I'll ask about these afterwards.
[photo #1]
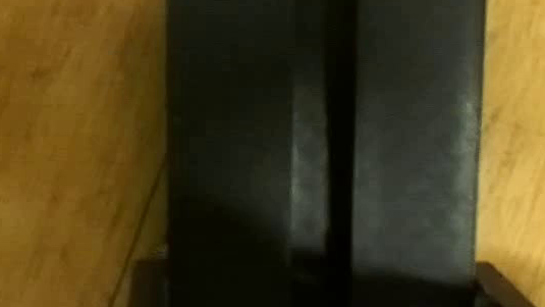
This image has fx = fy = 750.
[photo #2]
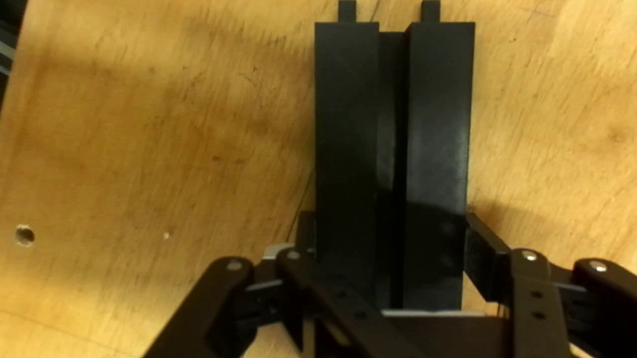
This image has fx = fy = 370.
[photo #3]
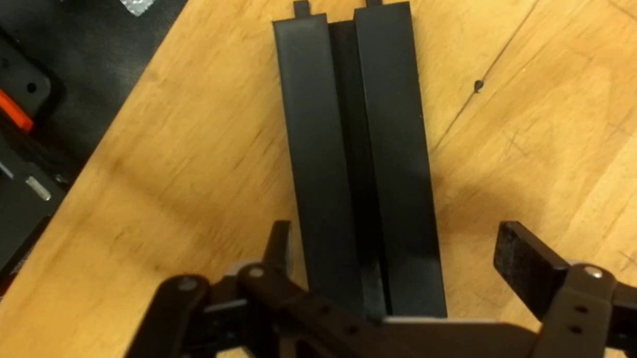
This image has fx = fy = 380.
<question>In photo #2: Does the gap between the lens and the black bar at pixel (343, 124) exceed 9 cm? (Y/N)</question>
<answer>Y.</answer>
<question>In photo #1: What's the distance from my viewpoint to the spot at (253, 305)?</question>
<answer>15.1 cm.</answer>
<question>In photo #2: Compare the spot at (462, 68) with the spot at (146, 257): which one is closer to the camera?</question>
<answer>The spot at (462, 68) sits closer.</answer>
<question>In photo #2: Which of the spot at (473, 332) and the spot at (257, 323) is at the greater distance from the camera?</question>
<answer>I think the spot at (257, 323).</answer>
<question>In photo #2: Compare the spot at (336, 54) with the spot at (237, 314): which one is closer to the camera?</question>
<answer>It's the spot at (237, 314).</answer>
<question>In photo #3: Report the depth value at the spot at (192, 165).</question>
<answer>Its depth is about 19.7 cm.</answer>
